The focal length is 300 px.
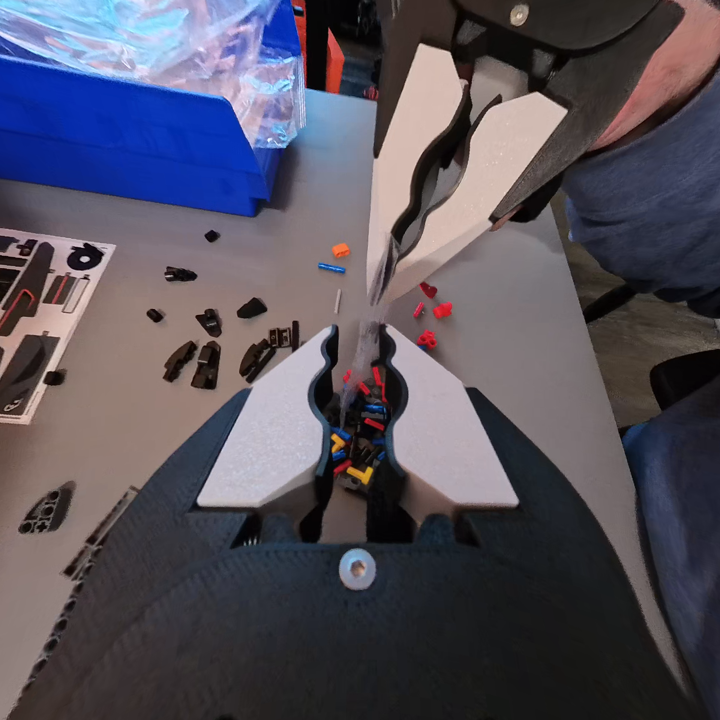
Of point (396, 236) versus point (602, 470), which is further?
point (602, 470)

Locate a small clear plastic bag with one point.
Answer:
[368,339]

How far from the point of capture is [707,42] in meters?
0.136

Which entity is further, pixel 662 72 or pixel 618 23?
pixel 662 72

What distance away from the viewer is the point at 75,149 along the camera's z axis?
227 millimetres

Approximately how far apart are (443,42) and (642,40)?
6.3 centimetres

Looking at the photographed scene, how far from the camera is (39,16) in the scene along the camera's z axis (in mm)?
189

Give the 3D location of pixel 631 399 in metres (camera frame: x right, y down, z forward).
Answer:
(1.052, 0.153, 1.171)

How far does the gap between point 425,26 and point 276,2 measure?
267 mm

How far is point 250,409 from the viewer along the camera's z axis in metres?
0.086

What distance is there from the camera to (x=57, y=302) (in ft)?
0.746

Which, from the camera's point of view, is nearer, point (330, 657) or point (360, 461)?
point (330, 657)

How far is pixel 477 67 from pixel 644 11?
0.054m

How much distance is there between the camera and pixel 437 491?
6.5 centimetres

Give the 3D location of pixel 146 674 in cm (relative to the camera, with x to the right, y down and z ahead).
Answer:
(-2.8, 4.1, 3.9)

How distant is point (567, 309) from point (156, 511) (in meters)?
0.348

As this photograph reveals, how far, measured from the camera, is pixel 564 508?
6.2 centimetres

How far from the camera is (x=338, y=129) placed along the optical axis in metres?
0.354
